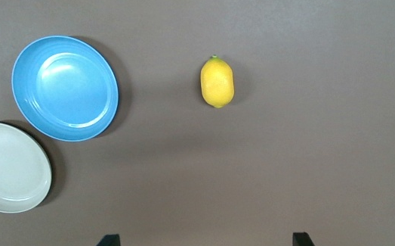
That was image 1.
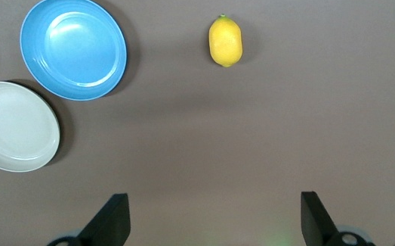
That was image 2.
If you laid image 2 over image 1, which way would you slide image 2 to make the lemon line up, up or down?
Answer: down
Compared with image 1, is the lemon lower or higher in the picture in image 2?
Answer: higher
